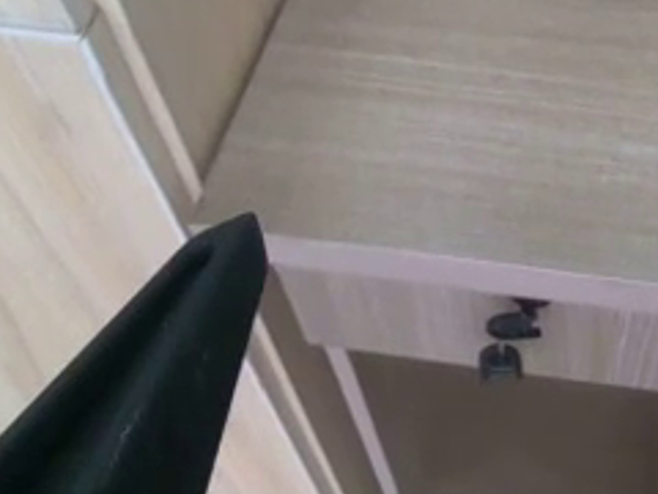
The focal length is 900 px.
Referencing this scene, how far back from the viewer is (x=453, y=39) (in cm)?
53.3

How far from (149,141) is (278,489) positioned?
1.712 ft

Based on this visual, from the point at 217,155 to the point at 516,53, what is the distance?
7.13 inches

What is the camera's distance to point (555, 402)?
102.0 cm

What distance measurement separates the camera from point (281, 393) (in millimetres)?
697

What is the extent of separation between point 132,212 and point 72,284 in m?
0.112

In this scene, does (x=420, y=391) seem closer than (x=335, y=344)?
No

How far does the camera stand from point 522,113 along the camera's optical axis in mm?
493

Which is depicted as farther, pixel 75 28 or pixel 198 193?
pixel 198 193

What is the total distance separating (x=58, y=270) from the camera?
1.927ft

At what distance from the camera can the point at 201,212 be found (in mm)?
490

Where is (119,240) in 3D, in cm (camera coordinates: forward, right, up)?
(54.0, -11.5, 0.4)

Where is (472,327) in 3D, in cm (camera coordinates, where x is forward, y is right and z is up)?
(50.9, 8.3, -4.7)

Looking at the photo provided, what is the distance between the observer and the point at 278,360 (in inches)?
25.59

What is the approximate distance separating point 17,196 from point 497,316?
0.881ft

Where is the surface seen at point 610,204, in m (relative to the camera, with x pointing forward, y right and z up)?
(0.452, 0.147, 0.023)

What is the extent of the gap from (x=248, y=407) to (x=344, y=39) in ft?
1.035

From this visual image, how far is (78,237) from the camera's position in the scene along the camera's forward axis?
549 millimetres

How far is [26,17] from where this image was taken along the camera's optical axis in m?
0.406

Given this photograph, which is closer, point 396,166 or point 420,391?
point 396,166

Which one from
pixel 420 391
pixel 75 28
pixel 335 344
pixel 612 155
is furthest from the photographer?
pixel 420 391

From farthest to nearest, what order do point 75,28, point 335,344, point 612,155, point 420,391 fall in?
point 420,391 > point 335,344 > point 612,155 > point 75,28

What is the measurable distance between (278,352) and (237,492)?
0.353 meters
